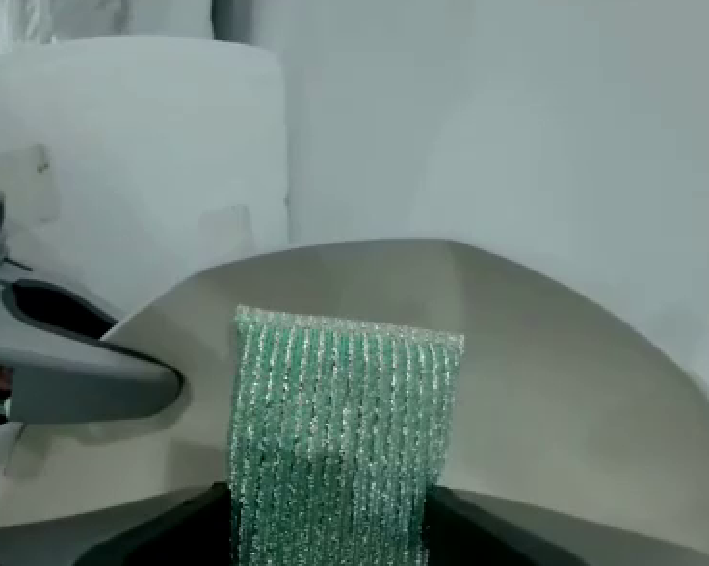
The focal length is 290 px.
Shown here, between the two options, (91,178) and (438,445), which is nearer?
(438,445)

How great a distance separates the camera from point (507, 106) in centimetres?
19.2

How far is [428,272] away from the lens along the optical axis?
4.98 inches

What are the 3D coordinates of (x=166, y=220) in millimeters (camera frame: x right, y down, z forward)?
(-159, -60, 224)

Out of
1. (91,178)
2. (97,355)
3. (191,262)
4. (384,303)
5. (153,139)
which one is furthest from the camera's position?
(191,262)

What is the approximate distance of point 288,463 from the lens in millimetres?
73

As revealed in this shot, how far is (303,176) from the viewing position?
31.3cm

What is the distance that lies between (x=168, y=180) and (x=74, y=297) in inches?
5.53

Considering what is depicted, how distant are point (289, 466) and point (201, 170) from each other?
25.5 centimetres

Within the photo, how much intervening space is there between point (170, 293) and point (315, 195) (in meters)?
0.222

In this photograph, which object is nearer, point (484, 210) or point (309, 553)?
point (309, 553)

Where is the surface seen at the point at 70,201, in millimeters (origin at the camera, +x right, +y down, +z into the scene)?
(-201, -71, 157)

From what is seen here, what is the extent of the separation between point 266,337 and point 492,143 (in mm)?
214

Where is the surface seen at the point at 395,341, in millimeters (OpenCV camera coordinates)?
(14, 19, 96)

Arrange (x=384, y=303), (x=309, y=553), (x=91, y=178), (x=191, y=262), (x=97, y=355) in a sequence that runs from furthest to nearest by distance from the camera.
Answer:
(x=191, y=262)
(x=91, y=178)
(x=384, y=303)
(x=97, y=355)
(x=309, y=553)

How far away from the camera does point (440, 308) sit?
0.131 metres

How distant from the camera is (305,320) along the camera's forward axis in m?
0.094

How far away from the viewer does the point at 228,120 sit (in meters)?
0.243

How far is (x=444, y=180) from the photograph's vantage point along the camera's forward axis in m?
0.235

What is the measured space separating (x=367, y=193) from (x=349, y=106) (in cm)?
8.4

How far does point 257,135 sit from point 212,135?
0.047 m

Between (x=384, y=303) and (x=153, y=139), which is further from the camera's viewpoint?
(x=153, y=139)

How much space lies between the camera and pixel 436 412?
0.090 m
